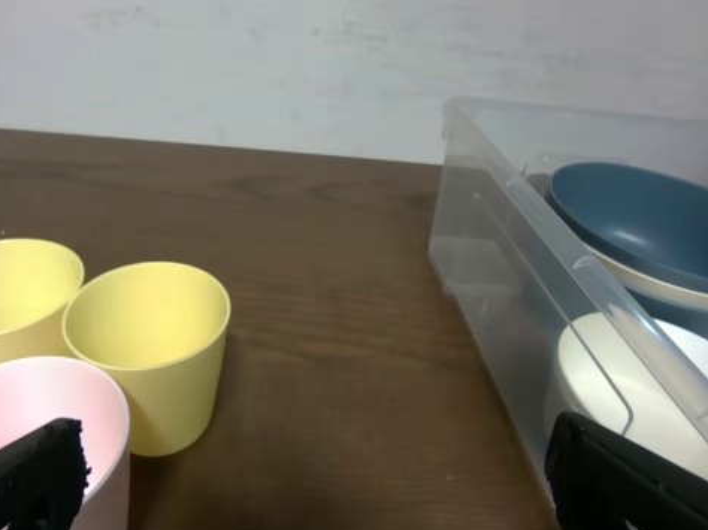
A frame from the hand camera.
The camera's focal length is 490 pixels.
- How distant is the dark blue bowl near [666, 226] from the yellow cup near [148, 314] (centimeters)? Just the number.
= 41.6
- What's the biggest dimension of the yellow cup near [148, 314] (centimeters)? Just the number.
= 9.5
- Determine the physical width of the yellow cup near [148, 314]. Answer in centimeters. Just the number.
= 6.3
